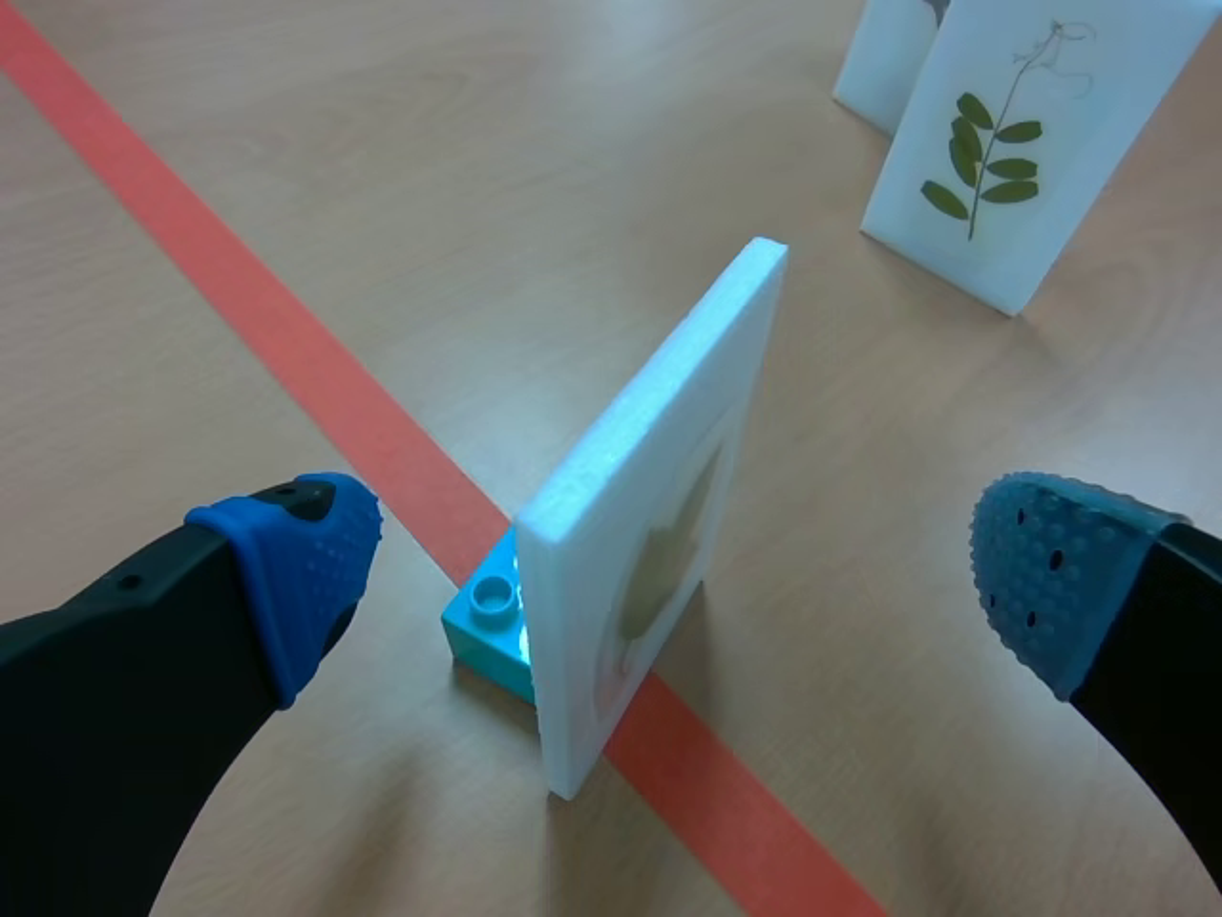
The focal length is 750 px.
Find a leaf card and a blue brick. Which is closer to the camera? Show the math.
Leaf card: pixel (659, 514), depth ≈ 10.6 cm
Blue brick: pixel (489, 627), depth ≈ 14.1 cm
Depths: 10.6 < 14.1
Closer to the camera: leaf card
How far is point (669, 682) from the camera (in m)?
0.159
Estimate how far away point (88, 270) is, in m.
0.208
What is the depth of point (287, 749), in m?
0.143
